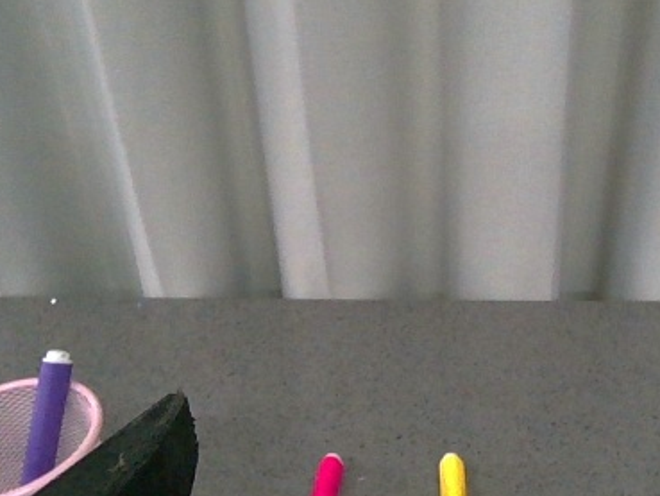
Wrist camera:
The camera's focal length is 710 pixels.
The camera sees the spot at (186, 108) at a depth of six hundred five millimetres.
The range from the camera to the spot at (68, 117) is six hundred fifty-eight millimetres.
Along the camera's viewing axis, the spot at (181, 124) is six hundred nine millimetres out.
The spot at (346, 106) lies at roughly five hundred seventy-one millimetres from the camera.
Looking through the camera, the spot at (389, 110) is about five hundred eighty-eight millimetres away.
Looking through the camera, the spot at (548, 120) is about five hundred fifty-one millimetres away.
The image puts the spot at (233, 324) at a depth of six hundred thirty-three millimetres.
